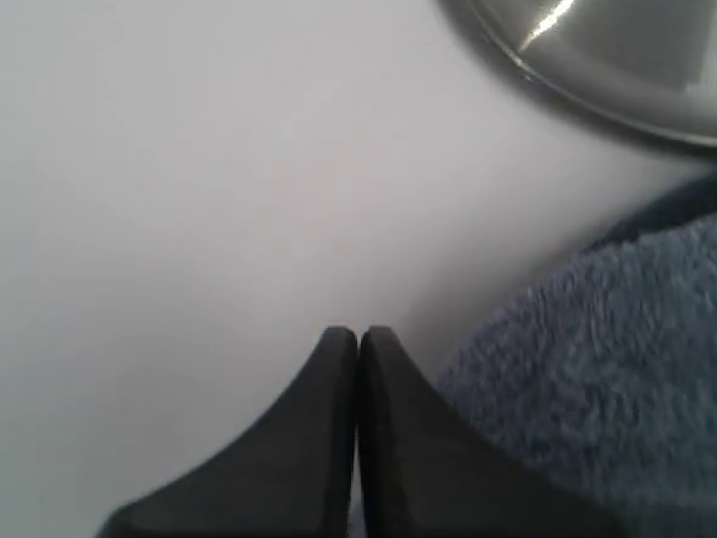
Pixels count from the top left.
range to the plate near x=621, y=37 from gripper tips: 8.0 inches
